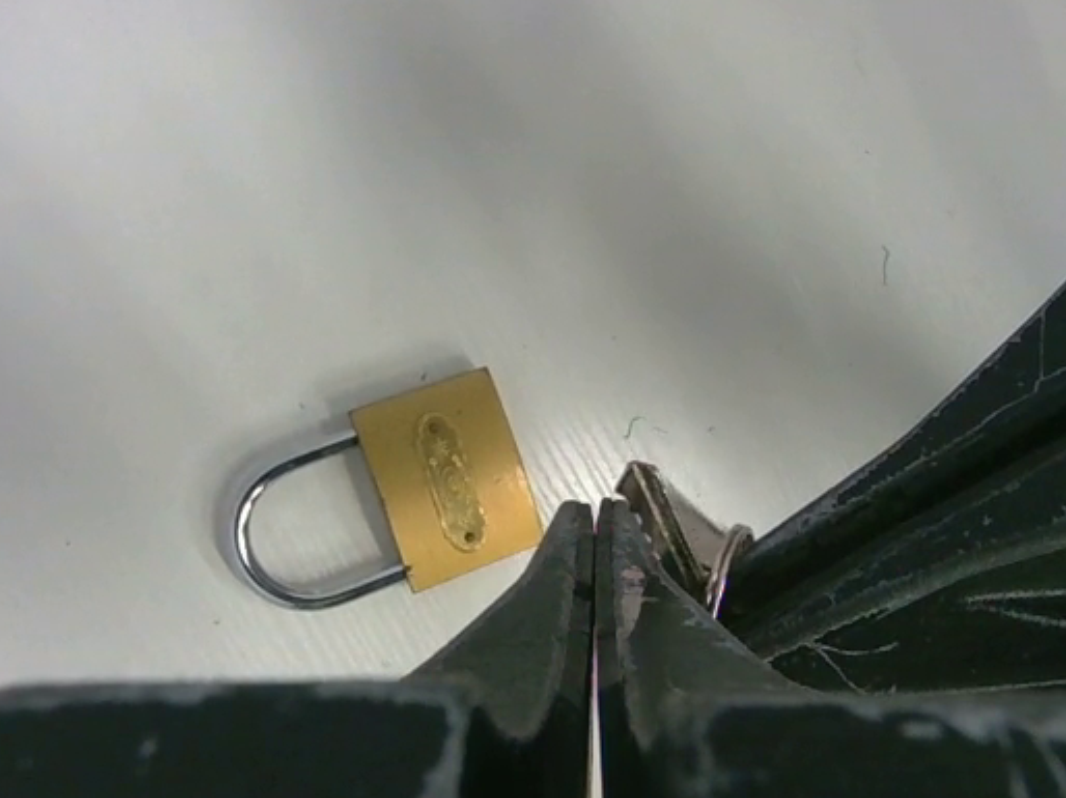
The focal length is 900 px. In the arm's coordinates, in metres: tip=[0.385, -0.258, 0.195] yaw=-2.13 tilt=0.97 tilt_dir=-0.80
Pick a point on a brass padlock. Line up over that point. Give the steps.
Brass padlock: at (434, 442)
Where the gripper would land: (443, 481)
Error right in the picture: about -0.003 m
Error up in the picture: about 0.014 m
Picture right, in the arm's axes = (cos(yaw), sin(yaw)) = (cos(-2.13), sin(-2.13)) = (-0.531, -0.848)
Picture up, in the arm's axes = (-sin(yaw), cos(yaw)) = (0.848, -0.531)
Move = error right * picture right + error up * picture up = -0.003 * (-0.531, -0.848) + 0.014 * (0.848, -0.531) = (0.013, -0.005) m
Goal = tip + move = (0.385, -0.258) + (0.013, -0.005) = (0.398, -0.263) m
Distance to move = sqrt(0.013^2 + (-0.005)^2) = 0.014 m
Lined up to begin with (within 0.02 m)? 0.014 < 0.02, so yes
